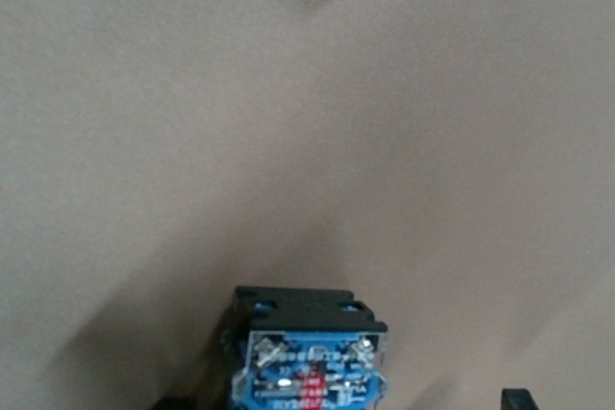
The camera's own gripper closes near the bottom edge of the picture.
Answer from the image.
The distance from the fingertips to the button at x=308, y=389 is 43 millimeters.
